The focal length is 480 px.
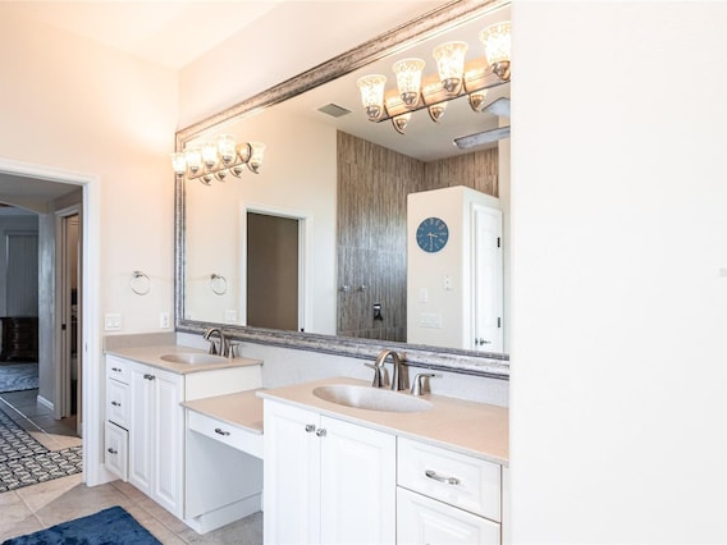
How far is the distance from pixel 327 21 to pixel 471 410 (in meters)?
2.06

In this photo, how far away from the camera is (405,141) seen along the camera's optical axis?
2238 millimetres

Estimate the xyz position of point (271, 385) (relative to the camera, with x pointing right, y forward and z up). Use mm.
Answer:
(-544, 2831, -671)

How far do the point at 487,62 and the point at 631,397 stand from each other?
164cm

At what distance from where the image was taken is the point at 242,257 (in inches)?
123

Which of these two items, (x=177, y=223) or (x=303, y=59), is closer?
(x=303, y=59)

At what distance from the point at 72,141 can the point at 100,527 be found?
2348mm

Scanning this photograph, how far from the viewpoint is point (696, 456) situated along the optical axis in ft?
1.95

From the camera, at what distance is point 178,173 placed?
11.5 ft

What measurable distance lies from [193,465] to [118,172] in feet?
6.71

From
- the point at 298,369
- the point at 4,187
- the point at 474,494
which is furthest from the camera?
the point at 4,187

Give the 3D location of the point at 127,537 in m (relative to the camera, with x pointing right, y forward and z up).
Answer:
(-1.21, 2.43, -1.36)

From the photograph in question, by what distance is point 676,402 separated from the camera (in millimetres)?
611

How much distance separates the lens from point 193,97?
11.5 ft

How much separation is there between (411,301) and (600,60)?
156cm

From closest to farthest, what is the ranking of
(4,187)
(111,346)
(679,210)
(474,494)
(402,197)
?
(679,210) → (474,494) → (402,197) → (111,346) → (4,187)

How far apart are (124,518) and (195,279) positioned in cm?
155

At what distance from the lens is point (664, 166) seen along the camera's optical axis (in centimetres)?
62

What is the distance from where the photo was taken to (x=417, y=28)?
2.09 meters

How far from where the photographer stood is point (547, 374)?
0.72 meters

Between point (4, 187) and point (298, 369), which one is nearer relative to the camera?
point (298, 369)

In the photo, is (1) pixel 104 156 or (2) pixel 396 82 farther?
(1) pixel 104 156

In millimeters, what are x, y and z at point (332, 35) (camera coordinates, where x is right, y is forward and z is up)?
(-164, 2493, 1238)
